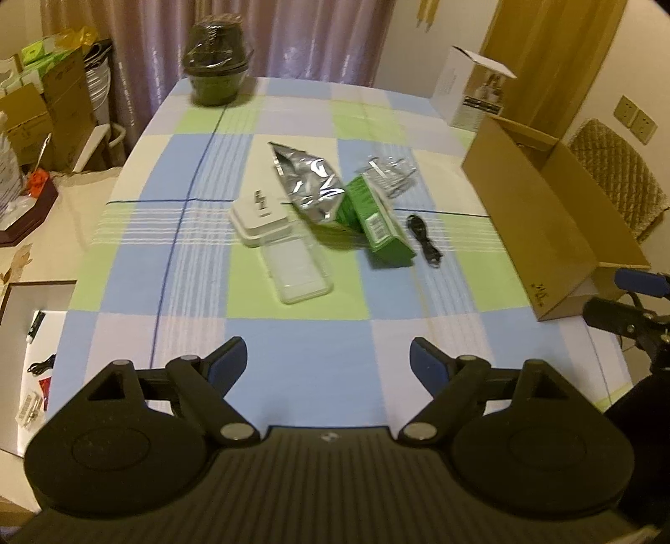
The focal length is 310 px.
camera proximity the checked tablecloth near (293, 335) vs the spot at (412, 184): the checked tablecloth near (293, 335)
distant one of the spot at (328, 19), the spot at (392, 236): the spot at (328, 19)
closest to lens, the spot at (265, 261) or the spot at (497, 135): the spot at (265, 261)
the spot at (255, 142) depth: 19.2 in
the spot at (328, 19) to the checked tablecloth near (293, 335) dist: 60.3 in
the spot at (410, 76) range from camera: 41.5 in
